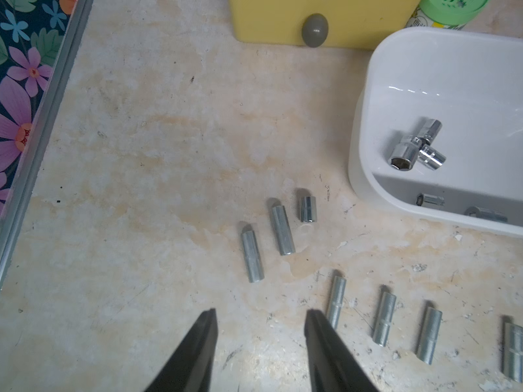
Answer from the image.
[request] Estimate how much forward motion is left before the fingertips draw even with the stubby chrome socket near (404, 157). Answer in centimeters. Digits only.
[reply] 15.5
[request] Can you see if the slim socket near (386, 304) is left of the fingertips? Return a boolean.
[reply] False
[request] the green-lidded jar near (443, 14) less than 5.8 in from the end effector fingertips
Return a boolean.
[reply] False
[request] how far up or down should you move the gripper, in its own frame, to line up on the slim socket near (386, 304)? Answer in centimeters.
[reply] 9.8 down
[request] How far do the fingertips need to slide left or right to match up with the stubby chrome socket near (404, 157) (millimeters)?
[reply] 141 to the right
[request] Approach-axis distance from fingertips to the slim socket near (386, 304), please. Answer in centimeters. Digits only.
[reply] 8.5
